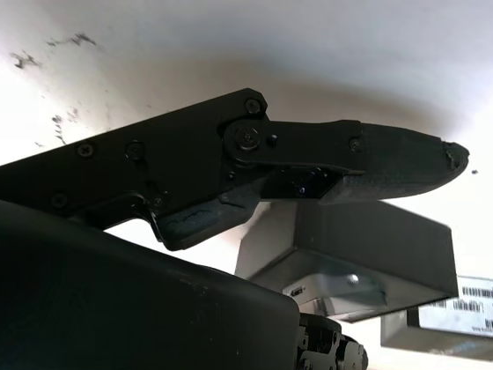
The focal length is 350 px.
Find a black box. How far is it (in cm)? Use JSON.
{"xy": [353, 262], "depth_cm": 14.5}
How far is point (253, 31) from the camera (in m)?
0.102
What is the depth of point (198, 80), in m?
0.121
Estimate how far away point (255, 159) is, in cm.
8.1
